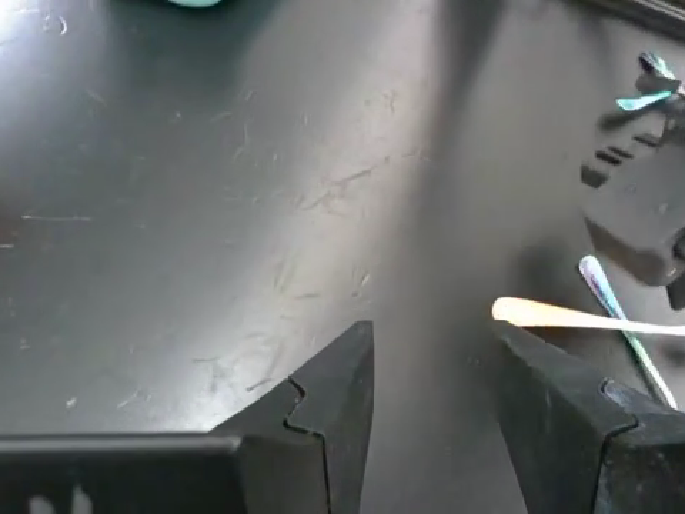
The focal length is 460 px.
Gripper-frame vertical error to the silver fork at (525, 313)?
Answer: Down 8.2 cm.
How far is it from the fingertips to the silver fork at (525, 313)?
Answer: Approximately 21.4 cm.
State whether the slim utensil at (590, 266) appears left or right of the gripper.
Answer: Right.
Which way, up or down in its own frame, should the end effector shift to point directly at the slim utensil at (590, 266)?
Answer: Down.
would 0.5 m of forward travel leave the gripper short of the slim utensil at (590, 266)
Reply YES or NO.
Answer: NO.
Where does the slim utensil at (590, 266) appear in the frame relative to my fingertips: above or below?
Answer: Above.
